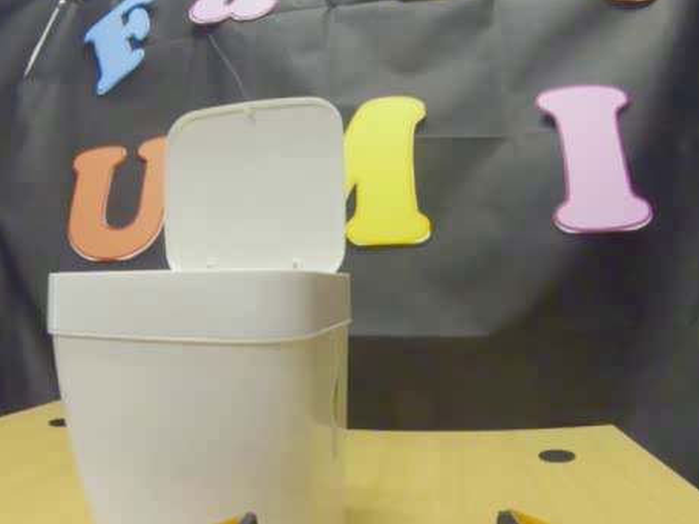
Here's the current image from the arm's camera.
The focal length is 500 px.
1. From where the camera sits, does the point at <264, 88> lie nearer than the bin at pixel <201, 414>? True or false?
false
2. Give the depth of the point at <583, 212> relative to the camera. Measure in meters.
0.724 meters
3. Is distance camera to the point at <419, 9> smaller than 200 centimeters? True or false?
true
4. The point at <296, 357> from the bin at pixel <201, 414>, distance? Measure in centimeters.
6.9 centimeters
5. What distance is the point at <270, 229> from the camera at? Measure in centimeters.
46.7 centimeters
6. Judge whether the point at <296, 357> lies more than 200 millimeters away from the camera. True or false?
true
